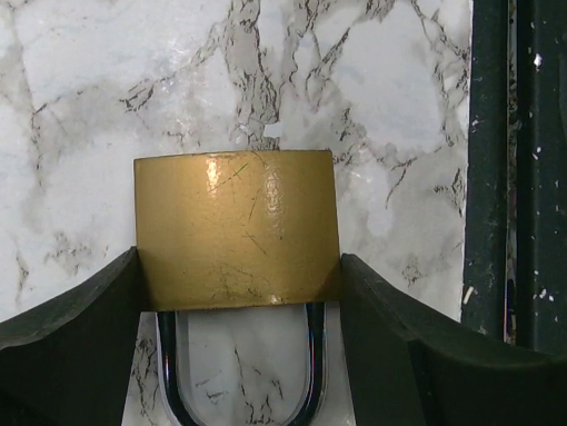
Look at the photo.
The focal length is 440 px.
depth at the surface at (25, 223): 150 mm
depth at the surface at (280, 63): 161 mm
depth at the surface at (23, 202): 150 mm
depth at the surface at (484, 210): 166 mm
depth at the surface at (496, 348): 73 mm
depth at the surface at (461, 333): 84 mm
